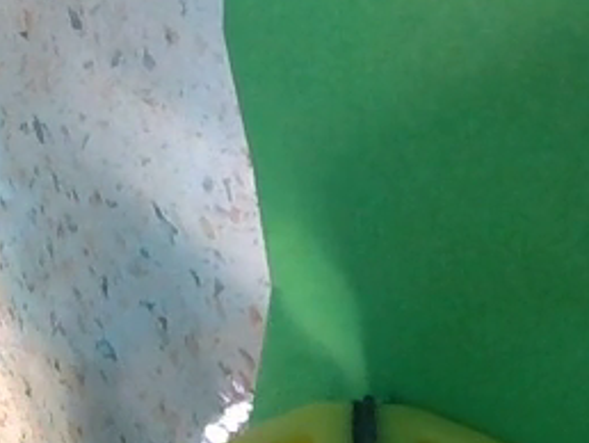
**What depth would a depth sensor at the camera report for the surface at (405, 78)? Use millimeters.**
Roughly 77mm from the viewpoint.

**Estimate depth: the surface at (560, 33). Use millimeters.**
Looks like 64mm.

**Quick one: depth of the surface at (469, 78)? Use millimeters.**
Roughly 72mm from the viewpoint.

**Estimate how far from the lens the surface at (503, 282) is. Use millimeters.**
75mm from the camera.

**Could you estimate how far the surface at (284, 160) is from the camera? Use millimeters.**
Its depth is about 94mm.

**At what distance from the camera does the surface at (478, 318) appear? Use millimeters.**
About 78mm from the camera.

**In three-dimensional space, how far apart are the surface at (503, 282) and the surface at (370, 266)? Use millimeters.**
Around 15mm, point to point.

**how far away is the surface at (370, 266) from the camera in this shot
Use millimeters.**
The depth is 87mm.

